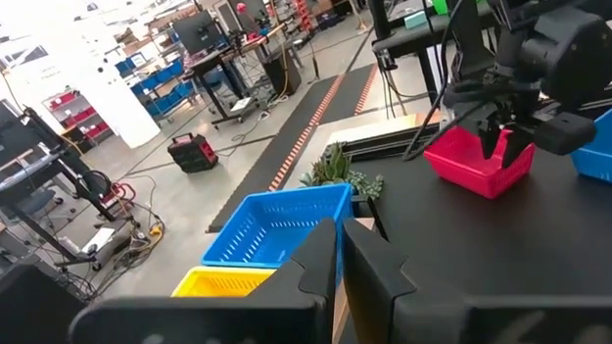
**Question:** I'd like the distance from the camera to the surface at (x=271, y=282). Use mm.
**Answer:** About 63 mm

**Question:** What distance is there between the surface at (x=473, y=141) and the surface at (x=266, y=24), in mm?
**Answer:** About 4627 mm

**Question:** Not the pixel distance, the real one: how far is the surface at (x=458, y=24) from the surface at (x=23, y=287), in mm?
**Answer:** About 2614 mm

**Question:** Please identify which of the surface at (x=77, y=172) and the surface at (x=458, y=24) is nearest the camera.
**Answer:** The surface at (x=458, y=24)

